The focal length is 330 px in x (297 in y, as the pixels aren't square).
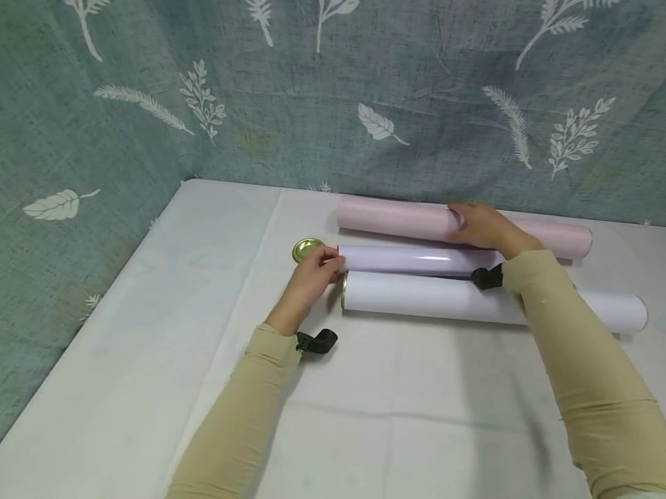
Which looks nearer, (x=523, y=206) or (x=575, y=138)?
(x=575, y=138)

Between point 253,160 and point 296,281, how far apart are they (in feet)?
1.102

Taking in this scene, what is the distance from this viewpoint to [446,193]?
0.634m

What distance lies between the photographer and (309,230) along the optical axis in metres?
0.632

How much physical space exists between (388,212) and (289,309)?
0.857 ft

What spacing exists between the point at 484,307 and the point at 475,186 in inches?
10.90

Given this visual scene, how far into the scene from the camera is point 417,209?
57.6cm

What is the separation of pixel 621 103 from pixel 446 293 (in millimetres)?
408

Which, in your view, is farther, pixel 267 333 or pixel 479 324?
pixel 479 324

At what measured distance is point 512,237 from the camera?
0.419 m

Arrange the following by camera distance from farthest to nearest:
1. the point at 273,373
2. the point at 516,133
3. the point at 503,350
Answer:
1. the point at 516,133
2. the point at 503,350
3. the point at 273,373

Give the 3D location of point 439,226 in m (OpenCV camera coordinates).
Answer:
(0.180, -0.042, 0.553)

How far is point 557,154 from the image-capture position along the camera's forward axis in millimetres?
544

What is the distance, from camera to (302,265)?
0.494 m

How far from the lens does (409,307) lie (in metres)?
0.482

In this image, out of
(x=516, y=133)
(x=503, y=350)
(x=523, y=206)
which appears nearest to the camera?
(x=503, y=350)

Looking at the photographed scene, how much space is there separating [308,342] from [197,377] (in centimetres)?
16.9

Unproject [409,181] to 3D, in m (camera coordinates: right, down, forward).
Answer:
(0.149, -0.147, 0.639)

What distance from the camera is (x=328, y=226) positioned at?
2.090ft

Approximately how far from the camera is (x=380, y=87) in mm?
518

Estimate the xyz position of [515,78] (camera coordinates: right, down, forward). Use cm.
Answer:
(26.9, -28.0, 47.2)

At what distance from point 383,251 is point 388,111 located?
25.7 centimetres
